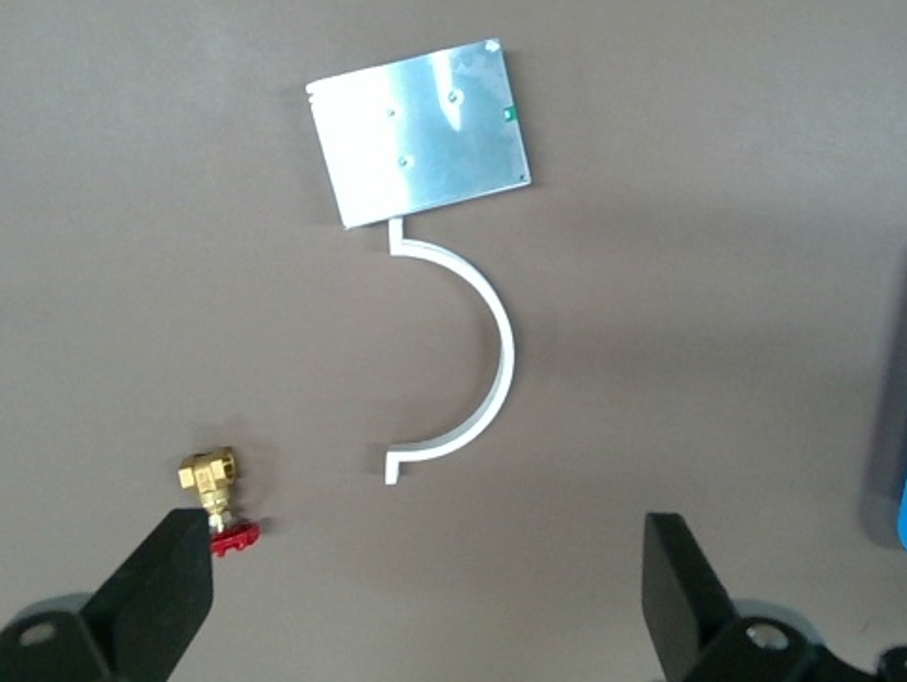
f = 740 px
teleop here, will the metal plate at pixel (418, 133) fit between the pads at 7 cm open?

No.

